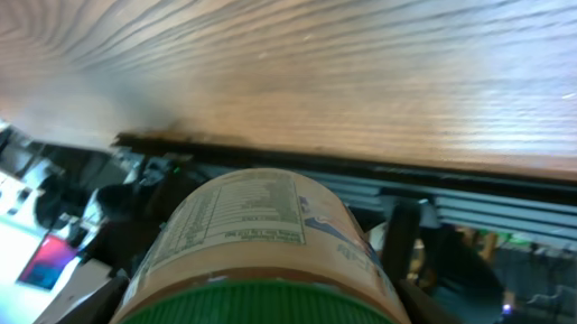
In this image, the depth of pixel (158, 266) is roughly 7.7cm.
Of the two, pixel (44, 164) and pixel (257, 313), the farther is pixel (44, 164).
The camera sees pixel (472, 201) at a depth of 26.5cm.
Depth comparison of pixel (224, 159) and pixel (57, 216): the farther is pixel (57, 216).
In camera coordinates, pixel (49, 158) has a depth of 355.5cm.
